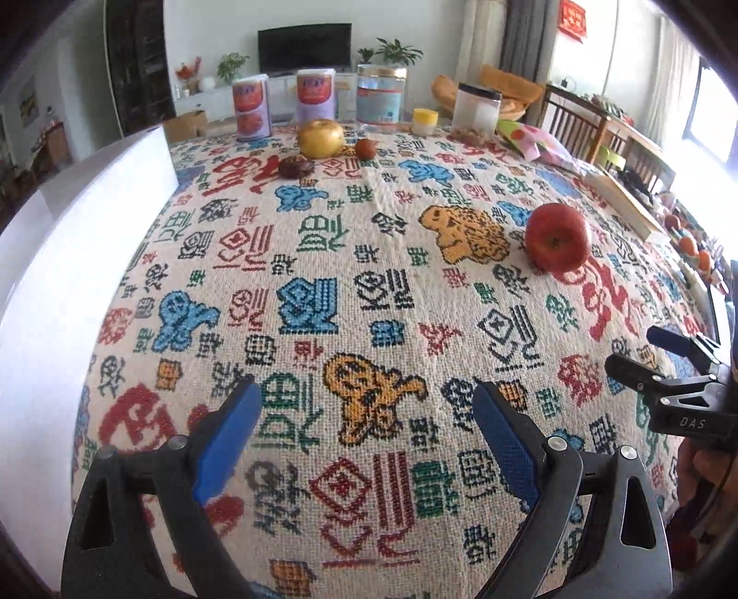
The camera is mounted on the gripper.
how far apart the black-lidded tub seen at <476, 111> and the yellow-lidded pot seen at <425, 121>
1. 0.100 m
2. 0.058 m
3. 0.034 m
1.

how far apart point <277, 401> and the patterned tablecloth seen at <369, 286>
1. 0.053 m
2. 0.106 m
2.

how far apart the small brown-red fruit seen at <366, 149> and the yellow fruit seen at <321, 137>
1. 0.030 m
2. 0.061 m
2.

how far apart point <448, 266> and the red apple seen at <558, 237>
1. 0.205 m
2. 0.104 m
2.

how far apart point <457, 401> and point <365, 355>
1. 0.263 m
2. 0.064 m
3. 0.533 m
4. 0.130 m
2.

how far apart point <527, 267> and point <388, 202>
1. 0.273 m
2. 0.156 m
2.

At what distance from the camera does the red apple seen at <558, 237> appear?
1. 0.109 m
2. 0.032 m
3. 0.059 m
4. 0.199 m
4.

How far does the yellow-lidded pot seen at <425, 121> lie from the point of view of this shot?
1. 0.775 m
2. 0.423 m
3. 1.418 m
2.

